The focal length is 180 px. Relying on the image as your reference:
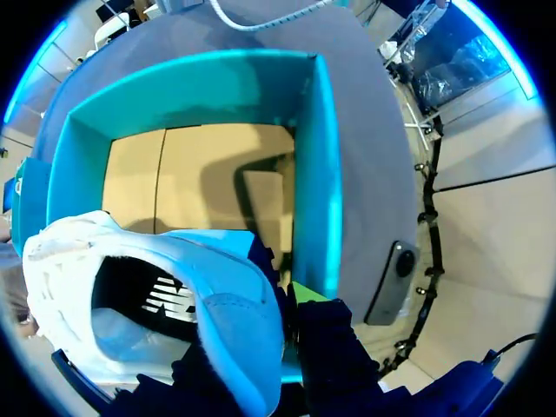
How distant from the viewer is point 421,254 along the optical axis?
109.6 cm

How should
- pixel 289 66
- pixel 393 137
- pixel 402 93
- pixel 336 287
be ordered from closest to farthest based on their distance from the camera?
pixel 336 287 < pixel 289 66 < pixel 393 137 < pixel 402 93

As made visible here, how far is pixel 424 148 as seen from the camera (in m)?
1.152

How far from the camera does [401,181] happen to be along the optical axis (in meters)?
0.273

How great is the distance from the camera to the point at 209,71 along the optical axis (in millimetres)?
140

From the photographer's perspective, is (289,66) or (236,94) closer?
(289,66)

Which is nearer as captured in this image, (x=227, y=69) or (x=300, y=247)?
(x=227, y=69)

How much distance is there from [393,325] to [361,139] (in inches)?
60.20

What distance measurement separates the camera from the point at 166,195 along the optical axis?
0.795 feet

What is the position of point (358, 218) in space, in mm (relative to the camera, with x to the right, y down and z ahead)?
(126, 9, 264)

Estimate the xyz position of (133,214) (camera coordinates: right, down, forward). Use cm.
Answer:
(-23.6, 0.3, 23.6)

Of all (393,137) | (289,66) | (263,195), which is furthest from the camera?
(393,137)

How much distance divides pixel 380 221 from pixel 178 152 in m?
0.343

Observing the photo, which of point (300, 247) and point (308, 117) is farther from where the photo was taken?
point (300, 247)

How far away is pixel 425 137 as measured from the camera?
116.2 cm

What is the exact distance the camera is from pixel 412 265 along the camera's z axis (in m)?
0.257

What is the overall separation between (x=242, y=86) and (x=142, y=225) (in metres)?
0.250

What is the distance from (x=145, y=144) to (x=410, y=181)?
0.484 m

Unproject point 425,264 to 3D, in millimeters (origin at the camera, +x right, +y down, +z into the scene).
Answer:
(1218, 426, 1096)

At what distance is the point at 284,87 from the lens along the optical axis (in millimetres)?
172

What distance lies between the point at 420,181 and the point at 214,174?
152.8cm

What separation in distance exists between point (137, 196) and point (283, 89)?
26.9 centimetres

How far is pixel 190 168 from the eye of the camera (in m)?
0.247
